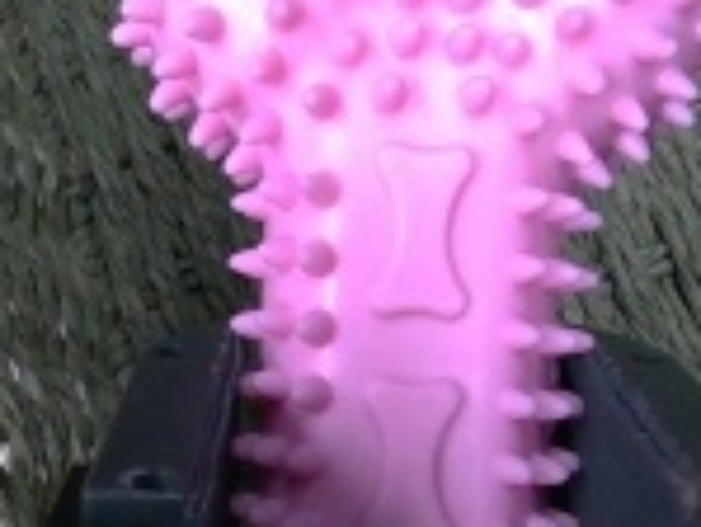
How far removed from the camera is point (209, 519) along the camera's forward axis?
7.0 centimetres

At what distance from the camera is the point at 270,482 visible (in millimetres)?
78

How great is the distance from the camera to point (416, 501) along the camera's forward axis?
0.075 metres

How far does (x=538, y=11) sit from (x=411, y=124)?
0.012 metres

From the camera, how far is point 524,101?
77 millimetres

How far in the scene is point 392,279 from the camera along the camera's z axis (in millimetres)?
76

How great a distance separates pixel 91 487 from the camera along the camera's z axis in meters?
0.069

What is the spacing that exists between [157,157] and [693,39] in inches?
5.04

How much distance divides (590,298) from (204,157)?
74 mm

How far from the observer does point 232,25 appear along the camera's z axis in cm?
7.8

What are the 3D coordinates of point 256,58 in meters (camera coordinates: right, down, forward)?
(-0.007, -0.015, 0.077)

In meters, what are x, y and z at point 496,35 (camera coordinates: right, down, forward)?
(0.011, -0.017, 0.077)

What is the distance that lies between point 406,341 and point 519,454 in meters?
0.012

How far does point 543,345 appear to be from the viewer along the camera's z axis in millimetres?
77

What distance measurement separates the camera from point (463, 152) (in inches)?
2.98

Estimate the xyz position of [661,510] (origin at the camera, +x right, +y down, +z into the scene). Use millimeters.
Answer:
(22, 17, 72)
